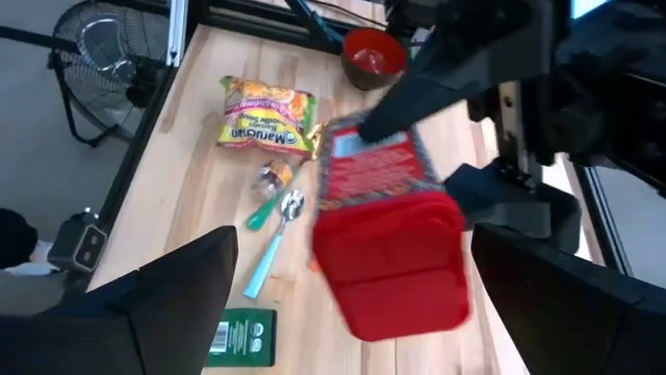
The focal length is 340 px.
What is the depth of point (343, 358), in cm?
39.7
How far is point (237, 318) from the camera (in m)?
0.366
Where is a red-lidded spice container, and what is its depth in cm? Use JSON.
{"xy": [389, 224], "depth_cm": 9.8}
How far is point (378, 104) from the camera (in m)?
0.148
